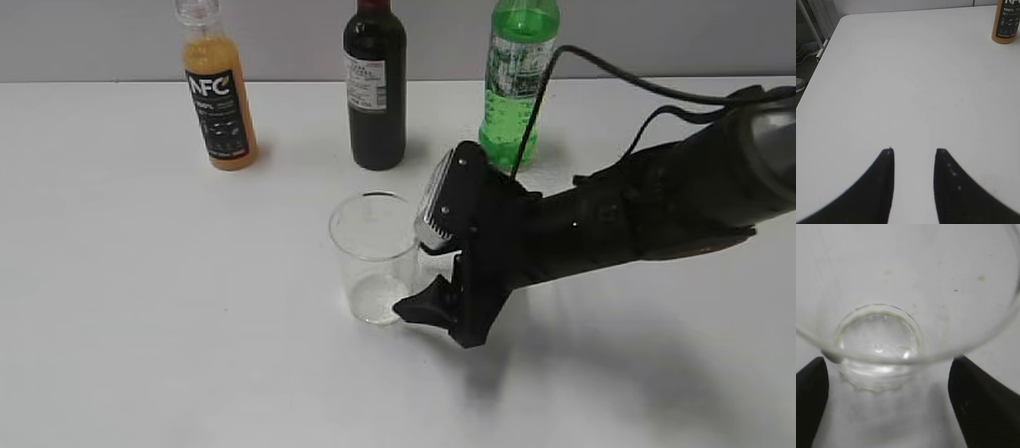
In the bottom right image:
[request] How much reach is still needed along the approach axis to get level with the cup at pixel 882,336?
[reply] 1.3 inches
[request] Q: lateral offset of the cup at pixel 882,336 from the end effector's fingertips.
[reply] left 0.2 inches
